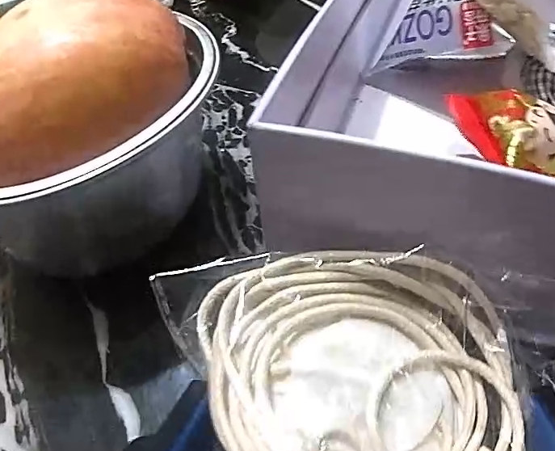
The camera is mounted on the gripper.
Q: Between the spot at pixel (96, 360) and the spot at pixel (194, 15), how much farther out is the latter?
A: 13.9 centimeters
Q: Estimate the true distance between the spot at pixel (149, 75) and the spot at pixel (96, 360).
A: 8.1 centimeters
Q: Taking the spot at pixel (322, 445) as the closer one, how much farther is the spot at pixel (515, 119)?
A: 3.4 centimeters
Q: How far is the spot at pixel (418, 174) from me, looking through this camera?
A: 9.6 centimeters
Q: camera distance: the spot at pixel (149, 75) less than the spot at pixel (517, 448)? Return a boolean.
A: False
Q: Tell me how far it is between the spot at pixel (194, 15) and the spot at pixel (322, 445).
A: 25.4 centimeters
